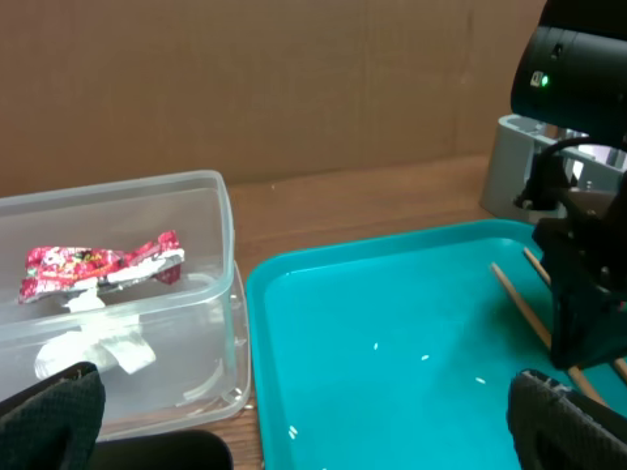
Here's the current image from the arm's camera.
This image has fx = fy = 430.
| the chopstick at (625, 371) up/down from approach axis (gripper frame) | Down 14 cm |
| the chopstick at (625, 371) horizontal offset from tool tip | Right 21 cm |
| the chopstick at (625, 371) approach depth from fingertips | 14 cm |
